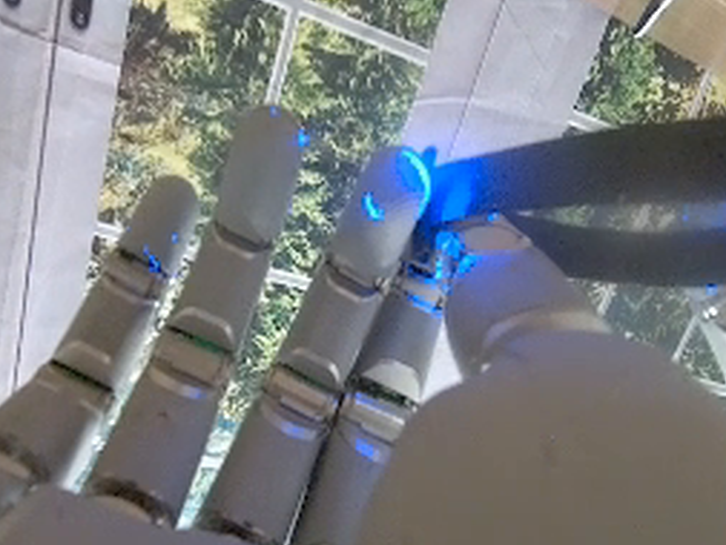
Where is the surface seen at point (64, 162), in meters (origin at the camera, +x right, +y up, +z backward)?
(-0.229, 0.076, -0.494)

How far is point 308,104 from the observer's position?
1.752 feet

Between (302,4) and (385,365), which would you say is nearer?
(385,365)

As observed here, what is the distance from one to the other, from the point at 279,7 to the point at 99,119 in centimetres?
15.5

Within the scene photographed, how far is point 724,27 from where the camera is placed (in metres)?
0.469

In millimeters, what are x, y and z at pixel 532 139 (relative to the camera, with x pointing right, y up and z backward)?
(147, 104, -601)

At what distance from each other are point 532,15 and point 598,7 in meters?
0.060

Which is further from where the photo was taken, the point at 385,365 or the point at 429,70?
the point at 429,70

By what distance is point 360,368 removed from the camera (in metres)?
0.122

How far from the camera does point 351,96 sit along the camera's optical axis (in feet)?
1.777

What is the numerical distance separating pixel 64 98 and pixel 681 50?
0.506 metres

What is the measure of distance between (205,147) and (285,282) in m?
0.127

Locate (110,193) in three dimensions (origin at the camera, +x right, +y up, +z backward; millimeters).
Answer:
(-202, 56, -512)

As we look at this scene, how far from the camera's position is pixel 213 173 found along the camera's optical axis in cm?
52.9

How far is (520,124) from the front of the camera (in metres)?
0.594

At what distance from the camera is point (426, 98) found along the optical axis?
560mm

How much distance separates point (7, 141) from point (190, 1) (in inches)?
6.52

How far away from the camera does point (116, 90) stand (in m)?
0.489

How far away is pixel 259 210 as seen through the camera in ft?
0.416

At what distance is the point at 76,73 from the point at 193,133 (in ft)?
0.297
